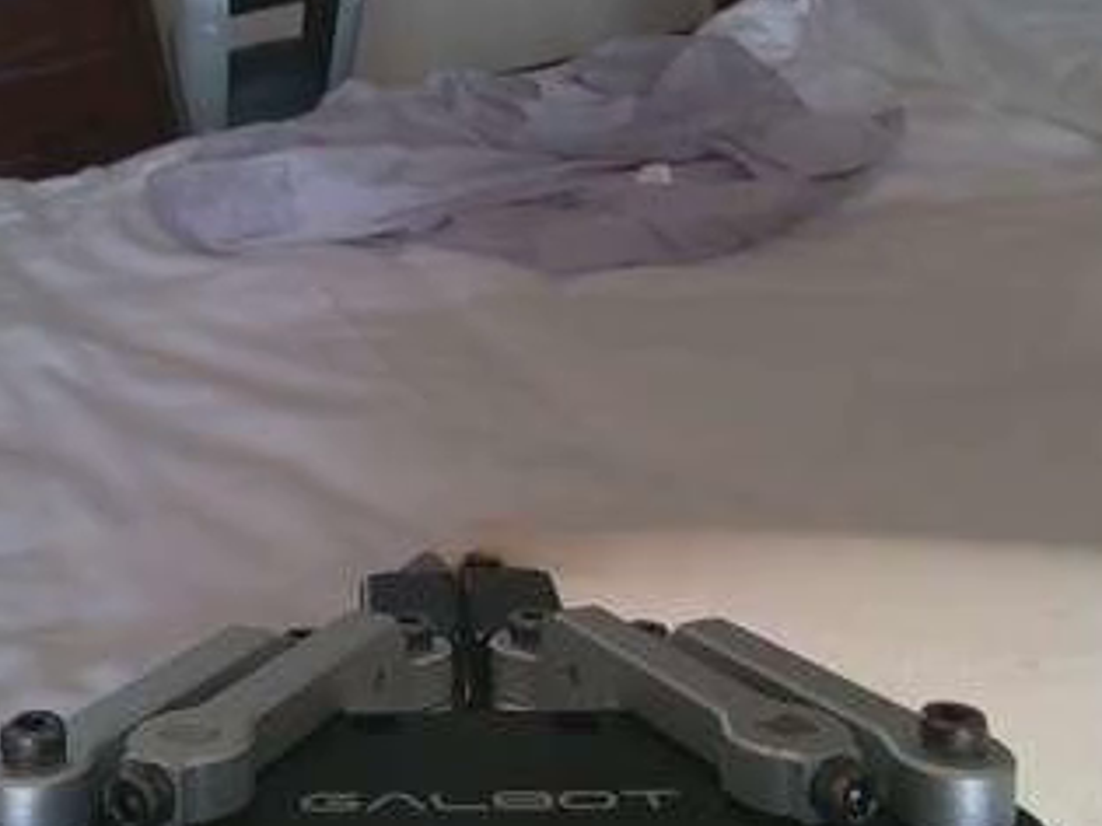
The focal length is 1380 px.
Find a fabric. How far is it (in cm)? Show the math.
Position in the image: (659, 152)
Opposite edges: (152, 201), (897, 126)
Apparent size = sqrt((897 - 152)^2 + (201 - 126)^2) = 749 px
Physical size: about 62.5 cm
Depth = focal length * physical size / apparent size = 1380 * 62.5 / 749 = 115.2 cm
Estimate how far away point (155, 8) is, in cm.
297.4
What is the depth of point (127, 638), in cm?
65.5
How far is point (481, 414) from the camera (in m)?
0.818
